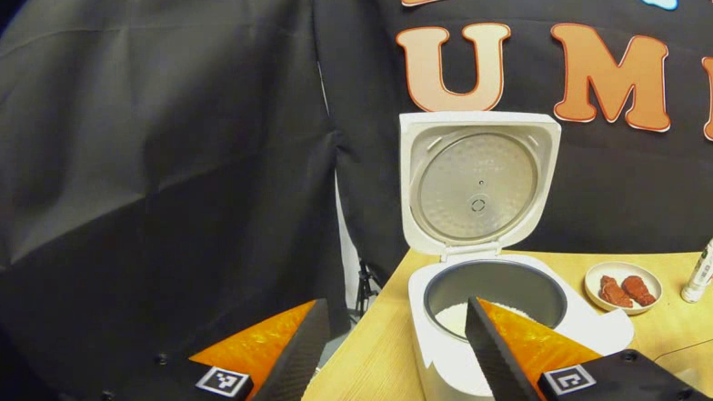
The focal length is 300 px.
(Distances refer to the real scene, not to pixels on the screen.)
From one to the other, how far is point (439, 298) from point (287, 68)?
776 mm

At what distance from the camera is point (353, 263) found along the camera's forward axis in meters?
1.213

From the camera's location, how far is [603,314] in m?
0.373

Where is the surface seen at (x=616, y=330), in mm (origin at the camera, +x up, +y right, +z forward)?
(-163, 262, 181)

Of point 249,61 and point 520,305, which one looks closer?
point 520,305

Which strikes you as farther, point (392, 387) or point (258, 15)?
point (258, 15)

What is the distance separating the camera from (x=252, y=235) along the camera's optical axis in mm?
715

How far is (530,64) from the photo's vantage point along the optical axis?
0.568 metres

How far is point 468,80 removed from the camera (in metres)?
0.686

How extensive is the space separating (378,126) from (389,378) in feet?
2.637

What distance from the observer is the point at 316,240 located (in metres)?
0.961

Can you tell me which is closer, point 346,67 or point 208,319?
point 208,319

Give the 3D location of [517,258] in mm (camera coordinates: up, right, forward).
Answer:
(-111, 257, 411)

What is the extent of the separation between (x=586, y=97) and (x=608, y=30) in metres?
0.239

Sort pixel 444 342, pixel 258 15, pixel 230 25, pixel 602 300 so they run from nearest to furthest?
pixel 444 342
pixel 602 300
pixel 230 25
pixel 258 15

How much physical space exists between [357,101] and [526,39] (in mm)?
566

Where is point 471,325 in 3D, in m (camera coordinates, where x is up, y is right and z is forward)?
(-0.075, 0.057, 0.130)

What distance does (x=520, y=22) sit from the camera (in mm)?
530

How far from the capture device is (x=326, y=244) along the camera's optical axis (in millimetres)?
1015

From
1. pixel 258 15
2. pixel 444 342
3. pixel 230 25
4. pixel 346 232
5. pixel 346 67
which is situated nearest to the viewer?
pixel 444 342

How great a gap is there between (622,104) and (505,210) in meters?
0.518

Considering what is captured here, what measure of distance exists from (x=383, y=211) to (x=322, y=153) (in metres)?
0.321

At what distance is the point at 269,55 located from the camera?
68.9 cm
